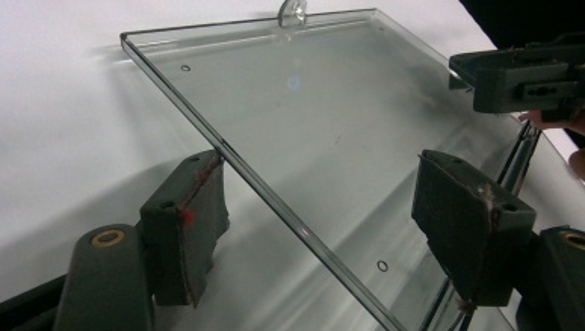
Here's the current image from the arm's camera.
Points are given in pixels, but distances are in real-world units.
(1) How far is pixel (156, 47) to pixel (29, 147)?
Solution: 5.8 centimeters.
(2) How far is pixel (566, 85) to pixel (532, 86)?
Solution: 1.6 centimeters.
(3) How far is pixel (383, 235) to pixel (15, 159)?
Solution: 13.3 centimeters.
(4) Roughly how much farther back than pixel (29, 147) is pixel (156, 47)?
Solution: 3.7 centimeters.
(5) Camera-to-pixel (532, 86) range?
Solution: 16.7 centimeters.
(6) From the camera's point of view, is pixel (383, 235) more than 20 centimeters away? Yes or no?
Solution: No.
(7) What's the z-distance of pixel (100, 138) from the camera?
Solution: 9.9 centimeters.
